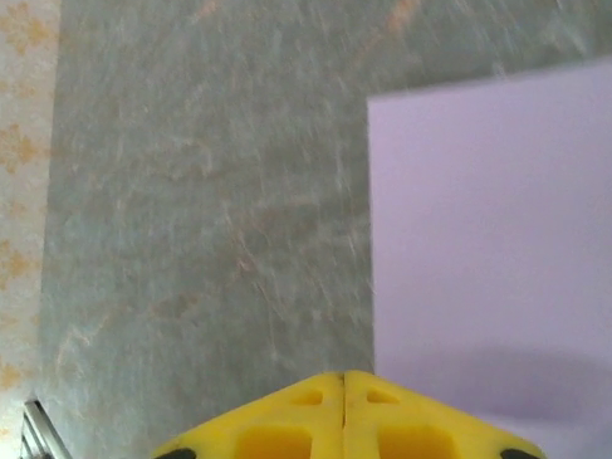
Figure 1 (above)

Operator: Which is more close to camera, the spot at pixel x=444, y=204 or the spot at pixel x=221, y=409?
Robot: spot at pixel x=444, y=204
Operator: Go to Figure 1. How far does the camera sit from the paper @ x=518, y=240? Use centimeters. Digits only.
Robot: 14.5
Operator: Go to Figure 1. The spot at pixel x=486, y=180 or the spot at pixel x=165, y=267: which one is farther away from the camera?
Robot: spot at pixel x=165, y=267
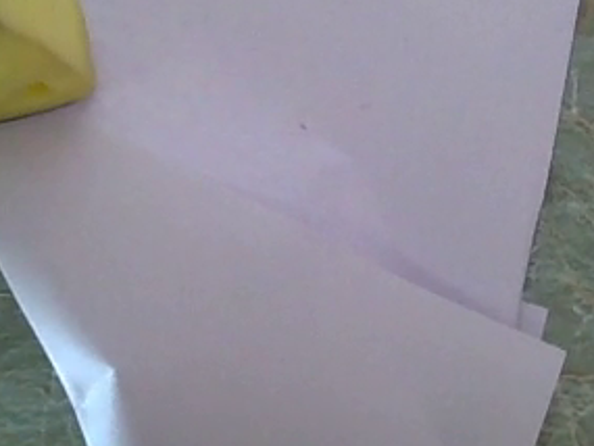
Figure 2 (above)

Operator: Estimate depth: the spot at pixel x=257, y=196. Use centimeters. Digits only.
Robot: 13.1
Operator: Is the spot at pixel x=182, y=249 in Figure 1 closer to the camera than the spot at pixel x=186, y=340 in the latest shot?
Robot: No
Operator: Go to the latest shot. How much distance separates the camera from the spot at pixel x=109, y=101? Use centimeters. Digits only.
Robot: 13.9
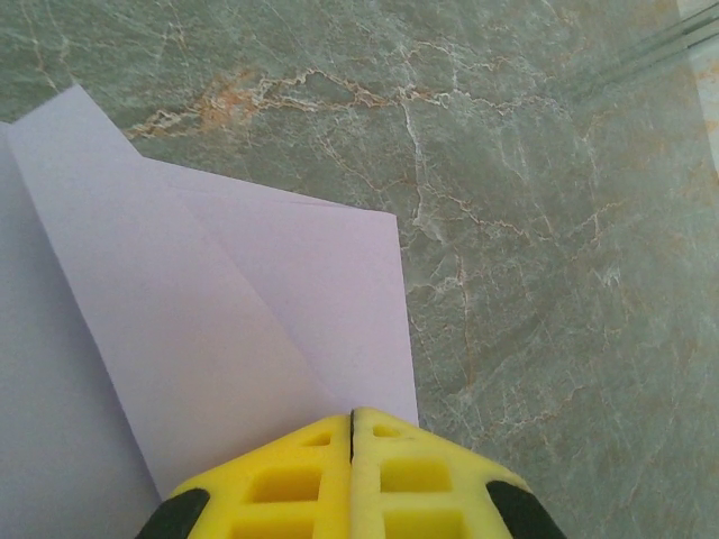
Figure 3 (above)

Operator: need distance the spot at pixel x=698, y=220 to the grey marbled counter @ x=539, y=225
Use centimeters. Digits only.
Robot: 29.2
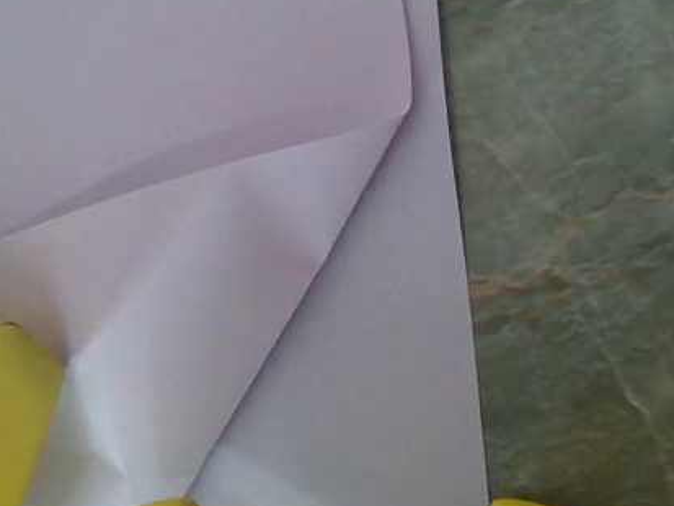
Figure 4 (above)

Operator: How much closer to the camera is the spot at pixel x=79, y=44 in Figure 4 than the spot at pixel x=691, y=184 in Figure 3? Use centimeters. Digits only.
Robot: 26.7
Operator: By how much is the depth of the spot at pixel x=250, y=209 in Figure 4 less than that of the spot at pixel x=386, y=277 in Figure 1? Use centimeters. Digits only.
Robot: 8.4
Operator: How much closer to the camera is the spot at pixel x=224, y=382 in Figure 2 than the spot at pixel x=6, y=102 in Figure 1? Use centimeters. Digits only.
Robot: 47.4
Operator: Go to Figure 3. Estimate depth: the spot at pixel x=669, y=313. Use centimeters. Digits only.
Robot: 27.4
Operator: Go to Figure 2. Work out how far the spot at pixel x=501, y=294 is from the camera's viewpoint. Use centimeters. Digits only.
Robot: 12.4
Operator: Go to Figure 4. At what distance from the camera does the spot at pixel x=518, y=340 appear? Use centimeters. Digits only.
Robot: 8.8
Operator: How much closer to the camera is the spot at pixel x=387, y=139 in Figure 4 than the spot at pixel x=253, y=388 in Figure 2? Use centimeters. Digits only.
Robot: 2.4
